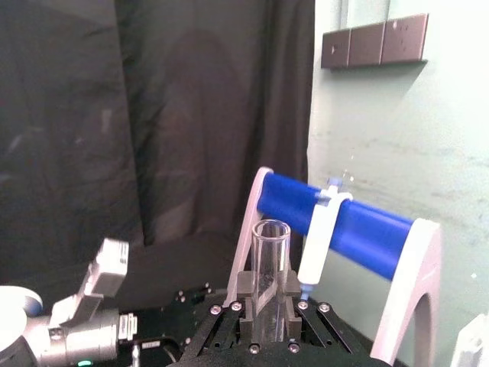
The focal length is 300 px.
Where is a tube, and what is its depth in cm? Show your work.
Position in the image: (270, 261)
Endpoints: (253, 281), (286, 281)
Span in the image = 286 - 253 = 33 px
Physical span ≈ 1.5 cm
Distance from the camera = focal length × physical span / span in the image = 300 × 1.5 / 33 = 13.6 cm
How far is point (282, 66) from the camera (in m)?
0.821
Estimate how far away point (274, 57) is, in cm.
81.3
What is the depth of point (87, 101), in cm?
63.1
